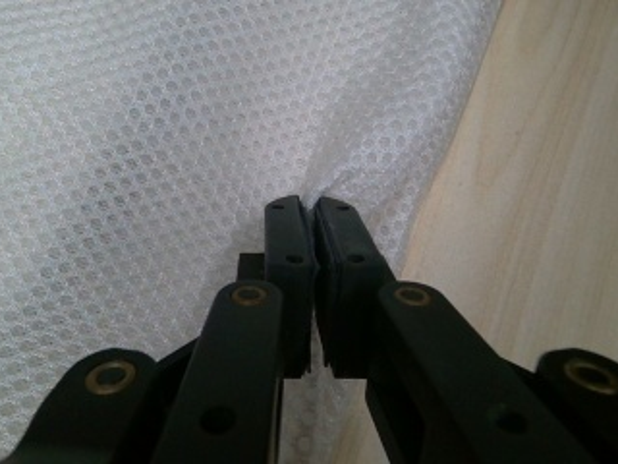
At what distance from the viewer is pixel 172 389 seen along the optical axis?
6.5 cm

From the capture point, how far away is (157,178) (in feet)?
0.378

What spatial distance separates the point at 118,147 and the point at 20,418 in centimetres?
7.3

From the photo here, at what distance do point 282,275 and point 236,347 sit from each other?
0.069 ft

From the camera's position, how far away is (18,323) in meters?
0.102

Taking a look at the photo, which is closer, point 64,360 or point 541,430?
point 541,430

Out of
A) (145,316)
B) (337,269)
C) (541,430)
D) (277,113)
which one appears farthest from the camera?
(277,113)

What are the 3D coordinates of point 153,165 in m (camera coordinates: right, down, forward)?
(-0.044, -0.019, 0.116)

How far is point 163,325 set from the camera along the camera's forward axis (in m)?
0.100

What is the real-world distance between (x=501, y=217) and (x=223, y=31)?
10.1 cm

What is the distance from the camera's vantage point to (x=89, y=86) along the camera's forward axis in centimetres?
11.8

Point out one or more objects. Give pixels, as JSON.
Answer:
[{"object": "mesh cloth", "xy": [109, 145]}]

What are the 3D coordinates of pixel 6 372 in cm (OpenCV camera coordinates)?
(-7.7, 3.6, 10.0)

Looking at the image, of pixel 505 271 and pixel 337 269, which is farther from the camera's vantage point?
pixel 505 271

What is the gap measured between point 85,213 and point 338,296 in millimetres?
76

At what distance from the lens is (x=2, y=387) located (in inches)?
3.89

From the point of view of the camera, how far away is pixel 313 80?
12.5 cm

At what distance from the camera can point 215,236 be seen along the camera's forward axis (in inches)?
4.36
